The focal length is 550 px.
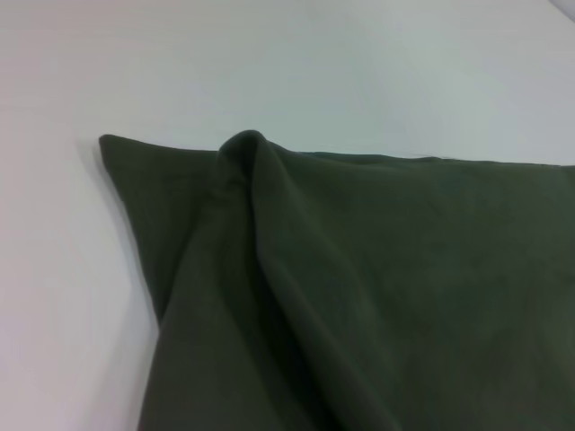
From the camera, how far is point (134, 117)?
31.1cm

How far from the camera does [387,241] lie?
0.317 m

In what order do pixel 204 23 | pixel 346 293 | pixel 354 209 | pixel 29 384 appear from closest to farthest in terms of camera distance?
1. pixel 29 384
2. pixel 346 293
3. pixel 354 209
4. pixel 204 23

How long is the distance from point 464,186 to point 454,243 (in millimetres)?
74

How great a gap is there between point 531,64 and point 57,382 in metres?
0.667

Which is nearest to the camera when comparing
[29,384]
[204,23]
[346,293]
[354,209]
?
[29,384]

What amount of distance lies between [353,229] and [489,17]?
1.891 feet

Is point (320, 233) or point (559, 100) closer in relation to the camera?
point (320, 233)

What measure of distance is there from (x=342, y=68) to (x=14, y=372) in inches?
13.90

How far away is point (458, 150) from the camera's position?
440 millimetres

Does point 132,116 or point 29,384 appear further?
point 132,116

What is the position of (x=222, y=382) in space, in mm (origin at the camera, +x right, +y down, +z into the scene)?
(-23, 64, 214)

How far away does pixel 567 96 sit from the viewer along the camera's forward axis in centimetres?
64.8

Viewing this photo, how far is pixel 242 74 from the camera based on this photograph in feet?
1.279

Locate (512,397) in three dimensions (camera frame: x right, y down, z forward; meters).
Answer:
(0.112, 0.087, 0.269)

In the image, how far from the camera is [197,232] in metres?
0.261

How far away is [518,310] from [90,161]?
0.821 ft

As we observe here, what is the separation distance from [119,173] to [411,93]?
11.71 inches

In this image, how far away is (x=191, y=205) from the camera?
10.85 inches

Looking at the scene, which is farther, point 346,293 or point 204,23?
point 204,23

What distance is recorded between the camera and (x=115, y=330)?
216 mm

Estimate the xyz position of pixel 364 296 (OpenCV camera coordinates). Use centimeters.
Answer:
(4.1, 3.9, 27.3)

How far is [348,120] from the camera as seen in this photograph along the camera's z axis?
1.325ft
